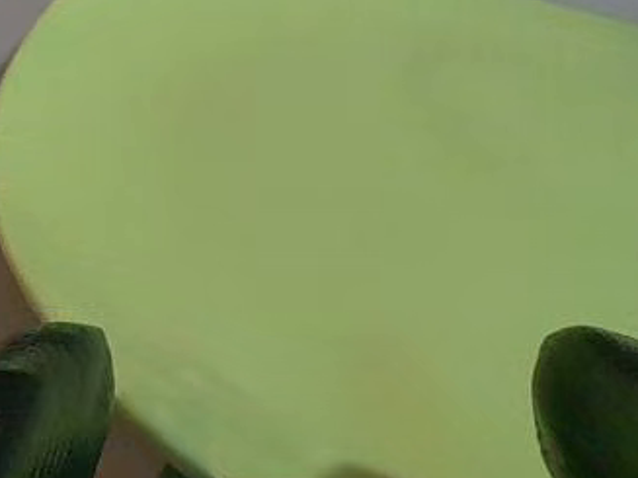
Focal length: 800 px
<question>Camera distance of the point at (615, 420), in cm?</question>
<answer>8.6 cm</answer>
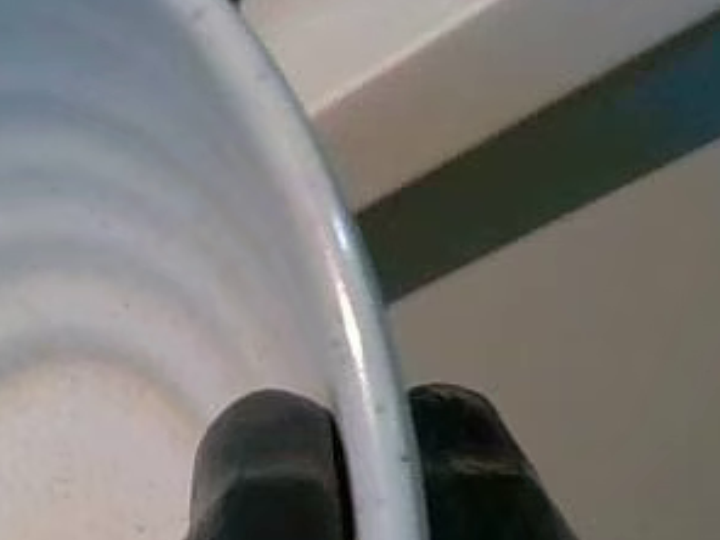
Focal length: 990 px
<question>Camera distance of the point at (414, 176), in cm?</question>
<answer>30.7 cm</answer>
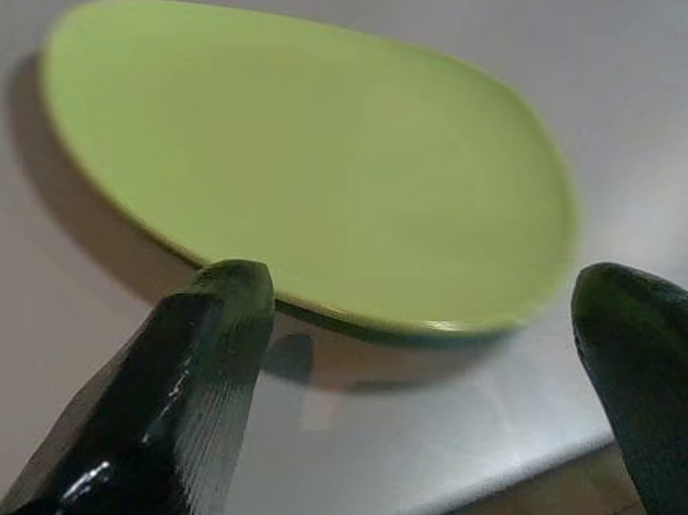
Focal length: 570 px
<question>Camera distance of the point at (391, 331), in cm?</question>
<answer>13.7 cm</answer>
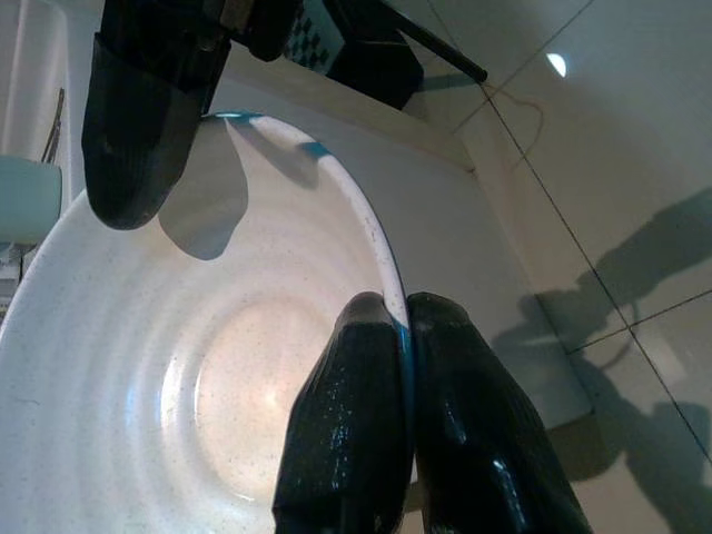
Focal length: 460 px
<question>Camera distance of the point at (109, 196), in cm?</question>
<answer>13.2 cm</answer>
